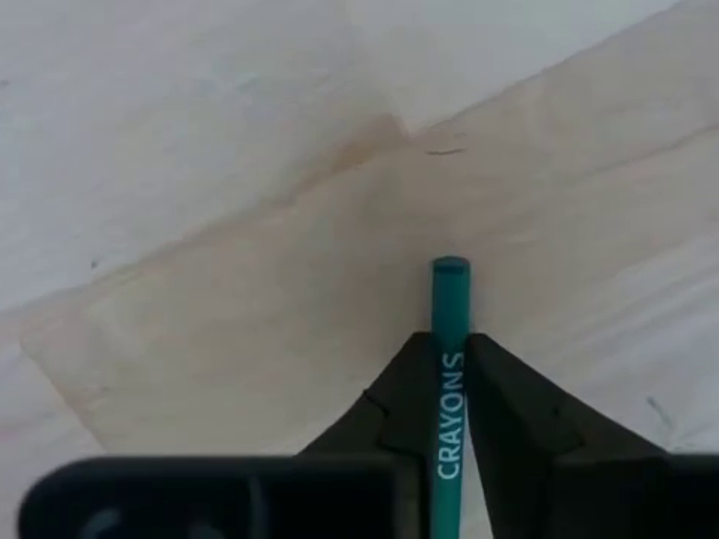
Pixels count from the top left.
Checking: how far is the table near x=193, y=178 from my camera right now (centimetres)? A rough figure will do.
9 cm, roughly.

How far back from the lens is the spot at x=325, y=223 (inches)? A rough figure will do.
Its depth is about 4 in.

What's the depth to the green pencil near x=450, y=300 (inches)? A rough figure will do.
4 in from the camera.

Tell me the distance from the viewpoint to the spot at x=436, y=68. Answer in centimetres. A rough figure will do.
About 9 cm.

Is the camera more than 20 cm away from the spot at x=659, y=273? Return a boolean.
false

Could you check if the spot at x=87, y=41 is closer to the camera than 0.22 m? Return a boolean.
true

